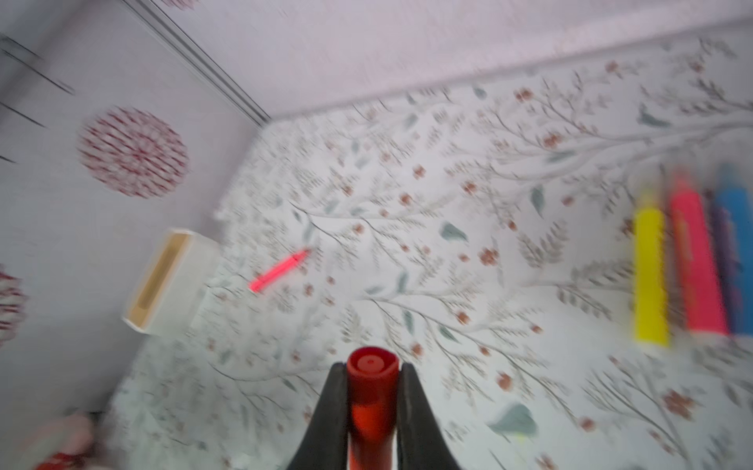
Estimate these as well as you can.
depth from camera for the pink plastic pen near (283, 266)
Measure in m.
It's 0.40 m away.
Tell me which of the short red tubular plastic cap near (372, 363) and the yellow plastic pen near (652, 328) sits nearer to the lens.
The short red tubular plastic cap, it seems.
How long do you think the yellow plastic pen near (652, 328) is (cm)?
Roughly 12 cm at its longest.
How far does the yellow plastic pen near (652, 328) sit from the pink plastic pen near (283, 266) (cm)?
roughly 39 cm
